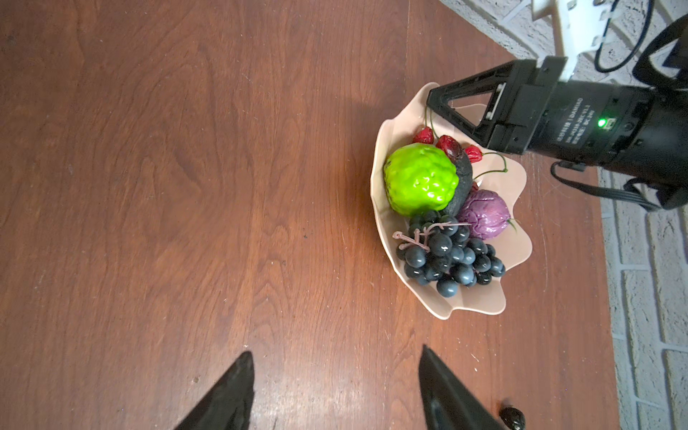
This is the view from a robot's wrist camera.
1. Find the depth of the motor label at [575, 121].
~210 mm
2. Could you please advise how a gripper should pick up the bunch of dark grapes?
Grip the bunch gently by its stem and lift slowly so that the grapes don't come loose.
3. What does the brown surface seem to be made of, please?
It seems to be made of wood, or of a material with a wood-grain finish.
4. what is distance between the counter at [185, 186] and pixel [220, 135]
~58 mm
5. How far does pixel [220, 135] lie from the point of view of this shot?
~241 mm
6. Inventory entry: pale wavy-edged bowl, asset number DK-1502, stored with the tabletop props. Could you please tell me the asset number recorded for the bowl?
The asset number recorded for the bowl is DK-1502.
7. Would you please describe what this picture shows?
A black robotic gripper reaches into a pale, wavy-edged bowl of fruit-like items on a brown wood-grain surface beside a white brick-patterned wall, with the tips of another gripper at the bottom edge.
